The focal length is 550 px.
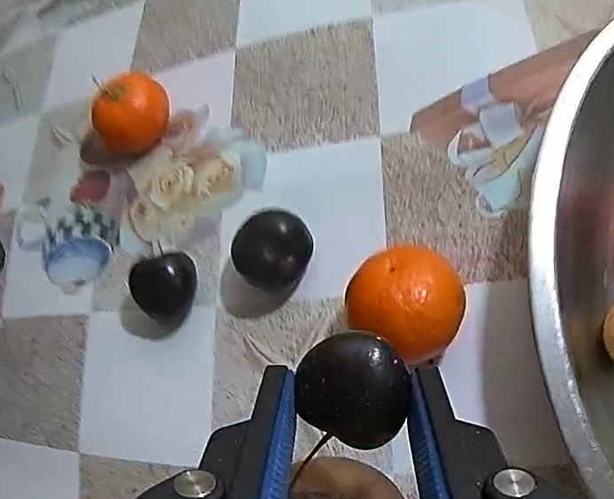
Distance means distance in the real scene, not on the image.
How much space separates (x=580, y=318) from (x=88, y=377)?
0.635 feet

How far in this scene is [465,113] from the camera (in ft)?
0.64

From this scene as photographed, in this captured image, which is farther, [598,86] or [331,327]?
[331,327]

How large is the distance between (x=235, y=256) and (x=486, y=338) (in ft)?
0.29

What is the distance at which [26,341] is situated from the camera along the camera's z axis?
0.24 metres

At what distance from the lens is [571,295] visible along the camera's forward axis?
13.9 centimetres

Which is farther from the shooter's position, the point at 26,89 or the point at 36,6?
the point at 36,6

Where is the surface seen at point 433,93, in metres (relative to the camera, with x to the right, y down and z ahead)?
(0.049, -0.061, 0.202)

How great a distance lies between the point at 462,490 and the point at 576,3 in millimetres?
204

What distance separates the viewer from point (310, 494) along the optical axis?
171mm

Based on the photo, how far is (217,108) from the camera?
0.24 m

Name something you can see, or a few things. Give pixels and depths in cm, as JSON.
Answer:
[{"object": "dark plum", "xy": [353, 389], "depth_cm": 11.2}, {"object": "loose orange", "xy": [406, 301], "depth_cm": 15.1}, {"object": "small orange", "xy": [129, 111], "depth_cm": 22.4}]

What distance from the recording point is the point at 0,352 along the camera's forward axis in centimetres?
24.3

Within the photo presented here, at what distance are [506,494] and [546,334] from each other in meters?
0.07

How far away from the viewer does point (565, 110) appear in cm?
14.8

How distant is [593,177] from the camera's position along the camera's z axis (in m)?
0.15

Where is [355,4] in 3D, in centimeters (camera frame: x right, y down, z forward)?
(2.1, -11.2, 23.0)

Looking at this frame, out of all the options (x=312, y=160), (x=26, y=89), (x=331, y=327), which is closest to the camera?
(x=331, y=327)
